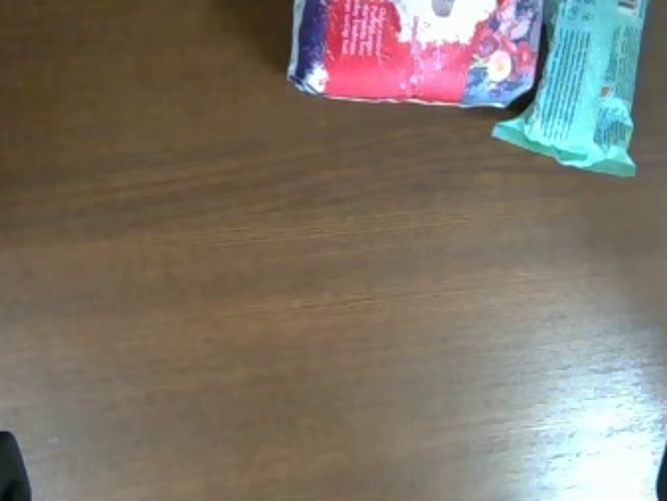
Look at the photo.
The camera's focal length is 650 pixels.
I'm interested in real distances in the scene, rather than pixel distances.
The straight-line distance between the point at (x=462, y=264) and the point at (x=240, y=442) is 18.0 cm.
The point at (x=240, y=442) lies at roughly 41.2 cm from the camera.
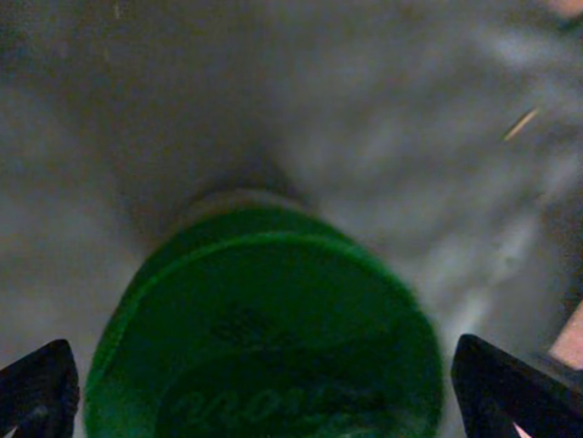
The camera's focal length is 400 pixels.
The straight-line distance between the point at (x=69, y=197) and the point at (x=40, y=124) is 2.7 cm.
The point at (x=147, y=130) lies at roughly 13.8 cm from the camera.
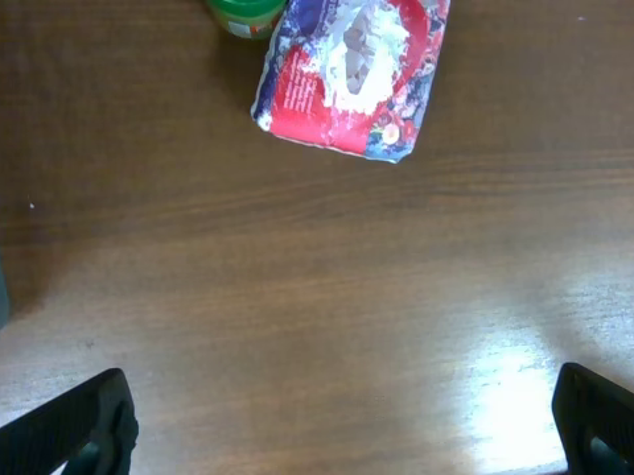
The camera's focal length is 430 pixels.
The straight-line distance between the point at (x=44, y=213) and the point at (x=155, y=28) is 17.8 cm.
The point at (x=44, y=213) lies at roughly 37.2 cm from the camera.
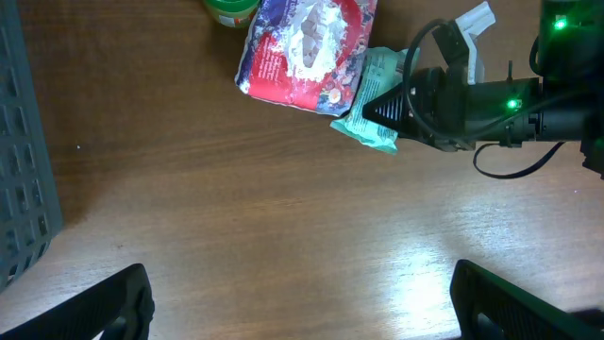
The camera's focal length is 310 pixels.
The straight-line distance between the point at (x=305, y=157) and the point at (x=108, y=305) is 32.2 cm.
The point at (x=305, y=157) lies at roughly 38.9 cm from the camera.
